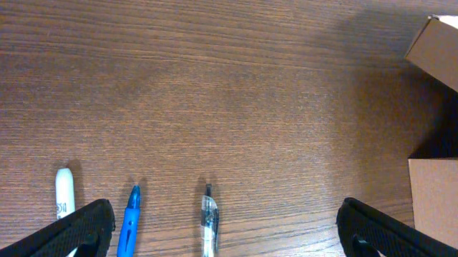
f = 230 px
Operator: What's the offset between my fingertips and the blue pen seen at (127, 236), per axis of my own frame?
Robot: Left: 2.9 in, down: 2.9 in, forward: 1.9 in
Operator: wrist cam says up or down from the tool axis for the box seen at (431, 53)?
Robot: Up
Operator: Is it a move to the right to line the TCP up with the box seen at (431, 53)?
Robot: Yes
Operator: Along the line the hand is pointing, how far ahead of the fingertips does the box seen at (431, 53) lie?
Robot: 5.8 in
